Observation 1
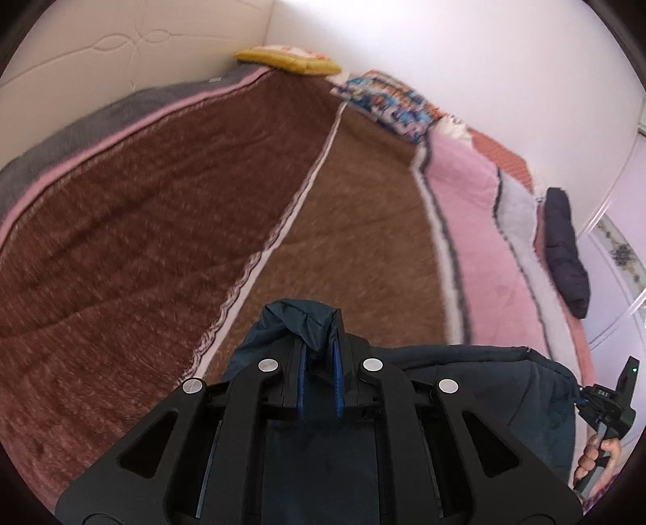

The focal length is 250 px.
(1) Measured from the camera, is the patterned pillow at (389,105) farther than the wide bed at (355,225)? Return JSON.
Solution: {"value": true}
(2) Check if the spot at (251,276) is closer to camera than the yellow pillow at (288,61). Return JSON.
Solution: {"value": true}
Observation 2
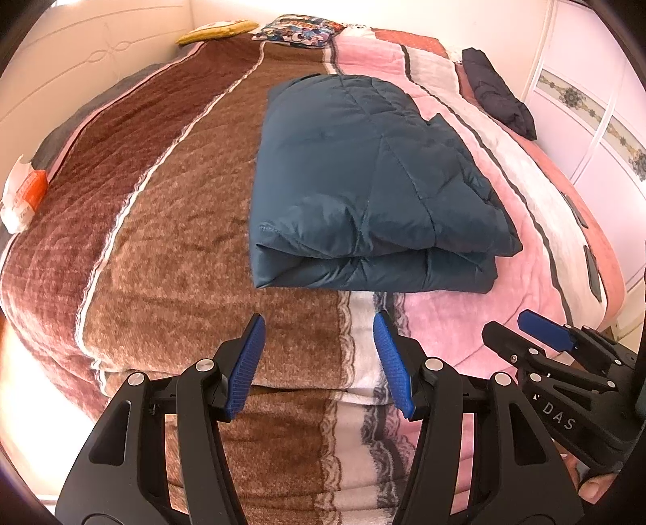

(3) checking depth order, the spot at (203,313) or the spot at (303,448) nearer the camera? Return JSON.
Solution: {"value": "spot at (303,448)"}
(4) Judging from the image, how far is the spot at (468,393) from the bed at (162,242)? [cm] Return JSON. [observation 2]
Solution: {"value_cm": 29.0}
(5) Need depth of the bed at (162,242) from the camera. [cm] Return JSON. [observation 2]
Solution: {"value_cm": 23.5}
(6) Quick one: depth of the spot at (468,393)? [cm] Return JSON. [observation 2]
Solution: {"value_cm": 6.3}
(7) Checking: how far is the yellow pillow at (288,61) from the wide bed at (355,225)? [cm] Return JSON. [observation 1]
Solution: {"value_cm": 75.3}
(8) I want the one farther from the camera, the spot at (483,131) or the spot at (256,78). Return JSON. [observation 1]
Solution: {"value": "spot at (483,131)"}
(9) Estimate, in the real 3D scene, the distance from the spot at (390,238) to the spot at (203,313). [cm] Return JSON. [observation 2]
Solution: {"value_cm": 17.3}
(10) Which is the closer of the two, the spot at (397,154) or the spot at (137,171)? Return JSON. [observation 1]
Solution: {"value": "spot at (137,171)"}
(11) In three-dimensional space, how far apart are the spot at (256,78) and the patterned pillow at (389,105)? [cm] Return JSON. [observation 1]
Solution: {"value_cm": 47.0}
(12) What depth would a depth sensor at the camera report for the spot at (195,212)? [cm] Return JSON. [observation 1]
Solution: {"value_cm": 29.9}
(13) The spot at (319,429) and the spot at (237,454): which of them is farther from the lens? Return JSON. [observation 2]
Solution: {"value": "spot at (319,429)"}
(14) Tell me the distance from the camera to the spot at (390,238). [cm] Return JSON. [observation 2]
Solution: {"value_cm": 17.0}
